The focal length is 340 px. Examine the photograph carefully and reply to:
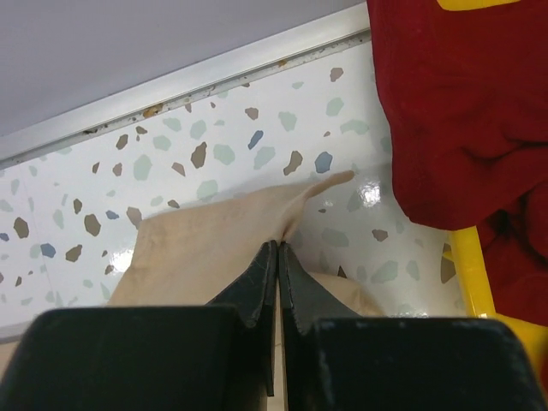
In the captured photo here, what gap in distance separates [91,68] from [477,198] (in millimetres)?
248

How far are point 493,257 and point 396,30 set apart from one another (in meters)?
0.141

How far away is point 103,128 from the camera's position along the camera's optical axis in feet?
0.897

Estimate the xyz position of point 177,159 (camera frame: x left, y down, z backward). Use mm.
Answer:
(80, -40, -262)

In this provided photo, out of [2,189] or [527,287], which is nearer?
[527,287]

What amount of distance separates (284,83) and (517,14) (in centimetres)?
14.6

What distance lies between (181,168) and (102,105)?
3.25 inches

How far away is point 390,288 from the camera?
24.1cm

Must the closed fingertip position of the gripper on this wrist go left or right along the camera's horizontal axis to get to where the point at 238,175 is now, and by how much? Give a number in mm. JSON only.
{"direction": "left", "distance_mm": 31}

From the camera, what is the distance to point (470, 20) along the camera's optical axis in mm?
189

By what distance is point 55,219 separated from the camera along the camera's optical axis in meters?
0.284

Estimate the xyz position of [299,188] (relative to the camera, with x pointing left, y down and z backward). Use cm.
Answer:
(-1.3, -1.6, -24.0)

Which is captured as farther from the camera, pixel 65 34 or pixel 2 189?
pixel 2 189

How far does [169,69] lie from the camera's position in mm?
249

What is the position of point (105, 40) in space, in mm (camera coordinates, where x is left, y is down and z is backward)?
(105, -102, -199)

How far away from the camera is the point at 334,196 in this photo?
244 mm

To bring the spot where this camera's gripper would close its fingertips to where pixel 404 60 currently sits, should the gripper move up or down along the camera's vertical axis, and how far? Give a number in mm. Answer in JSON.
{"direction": "up", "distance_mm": 94}

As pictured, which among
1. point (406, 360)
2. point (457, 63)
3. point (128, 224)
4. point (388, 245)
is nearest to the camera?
point (406, 360)

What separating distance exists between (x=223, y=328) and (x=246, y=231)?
0.198 m

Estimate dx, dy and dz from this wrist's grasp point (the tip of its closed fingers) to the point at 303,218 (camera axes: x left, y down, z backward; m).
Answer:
(-0.018, -0.012, -0.099)

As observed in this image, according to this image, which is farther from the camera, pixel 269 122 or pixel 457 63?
pixel 269 122

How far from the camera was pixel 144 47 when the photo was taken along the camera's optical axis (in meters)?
0.217

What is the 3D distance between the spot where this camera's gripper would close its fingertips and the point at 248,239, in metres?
0.079

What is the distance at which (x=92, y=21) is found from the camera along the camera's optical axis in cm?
18.0

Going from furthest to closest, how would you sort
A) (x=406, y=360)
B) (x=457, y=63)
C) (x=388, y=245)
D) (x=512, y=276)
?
(x=388, y=245)
(x=512, y=276)
(x=457, y=63)
(x=406, y=360)

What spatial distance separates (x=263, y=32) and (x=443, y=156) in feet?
0.495

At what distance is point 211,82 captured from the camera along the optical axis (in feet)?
0.834
